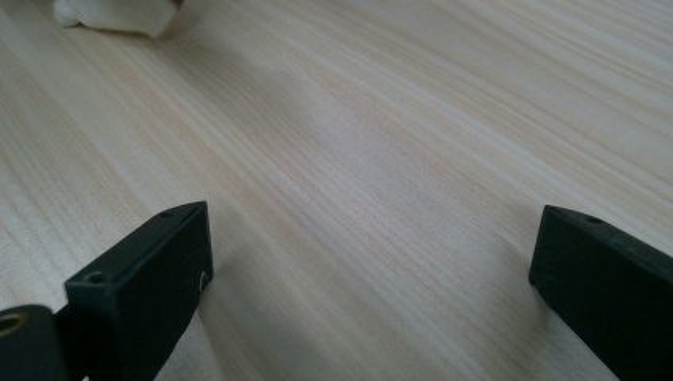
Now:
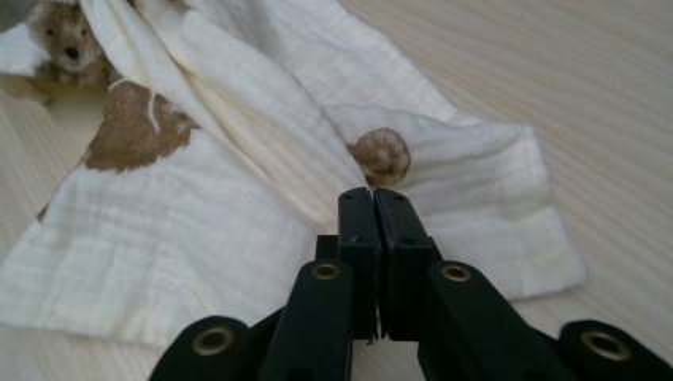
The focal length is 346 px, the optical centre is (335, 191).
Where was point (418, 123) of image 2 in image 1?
out of view
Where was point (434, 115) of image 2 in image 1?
out of view
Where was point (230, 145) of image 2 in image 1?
out of view
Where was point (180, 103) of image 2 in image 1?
out of view
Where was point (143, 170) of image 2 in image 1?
out of view
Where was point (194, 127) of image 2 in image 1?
out of view
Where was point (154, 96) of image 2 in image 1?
out of view
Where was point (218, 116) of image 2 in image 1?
out of view
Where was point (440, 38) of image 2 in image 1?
out of view
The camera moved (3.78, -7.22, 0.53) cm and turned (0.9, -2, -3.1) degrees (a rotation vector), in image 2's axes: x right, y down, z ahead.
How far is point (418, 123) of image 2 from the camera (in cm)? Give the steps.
Same point in image 1: out of view, so can't triangulate
Depth by eye ≈ 11.4 cm
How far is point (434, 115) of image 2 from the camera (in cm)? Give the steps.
Same point in image 1: out of view, so can't triangulate
Depth by eye ≈ 16.0 cm
